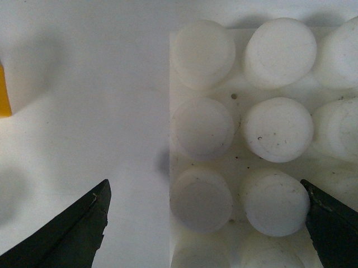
Q: in the tool frame, how should the end effector translate to align with the yellow block at (5,92)?
=> Left by 0.115 m, up by 0.026 m
In the direction the fingers point, how far is the yellow block at (5,92) ahead of the jaws?
=> 0.055 m
